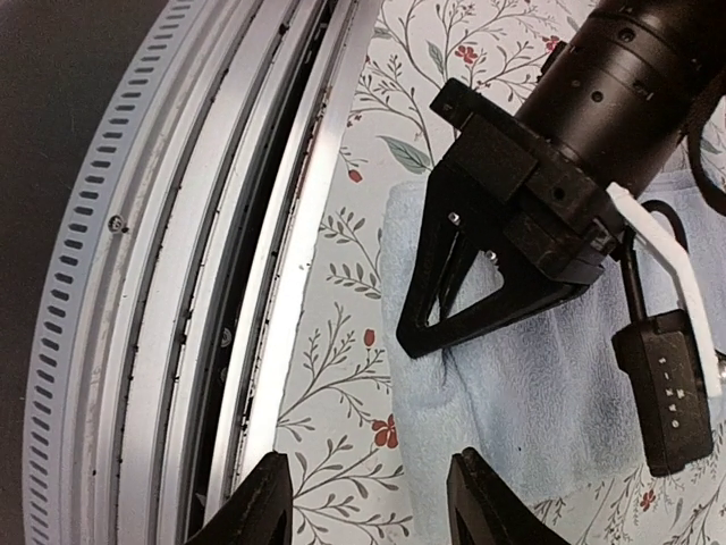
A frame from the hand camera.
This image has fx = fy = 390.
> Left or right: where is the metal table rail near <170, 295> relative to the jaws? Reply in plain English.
The answer is left.
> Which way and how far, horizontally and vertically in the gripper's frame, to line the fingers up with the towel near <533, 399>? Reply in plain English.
The gripper should go 8.5 centimeters to the right and 4.8 centimeters down.
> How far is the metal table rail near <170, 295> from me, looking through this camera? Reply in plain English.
About 19.5 centimeters.
